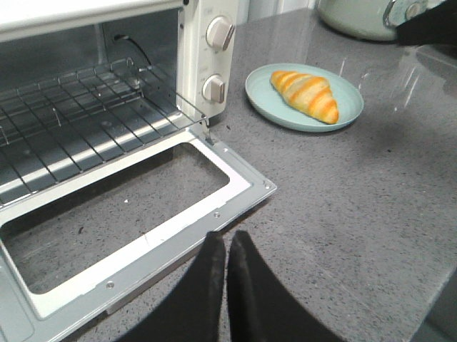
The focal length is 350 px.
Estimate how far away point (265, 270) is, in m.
0.087
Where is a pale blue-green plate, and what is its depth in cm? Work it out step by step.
Position in the image: (265, 99)
Endpoints: (246, 86), (361, 109)
Span in pixels = √((361 − 246)² + (109 − 86)²) = 117 px
Physical span ≈ 19.9 cm
Distance = focal length × physical span ÷ span in pixels = 350 × 19.9 ÷ 117 = 59.5 cm
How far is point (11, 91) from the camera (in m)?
0.441
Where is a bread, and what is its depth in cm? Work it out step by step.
Position in the image: (305, 92)
Endpoints: (298, 110), (315, 76)
Span in pixels = √((315 − 298)² + (110 − 76)²) = 38 px
Physical span ≈ 6.5 cm
Distance = focal length × physical span ÷ span in pixels = 350 × 6.5 ÷ 38 = 59.9 cm
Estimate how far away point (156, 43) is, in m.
0.446
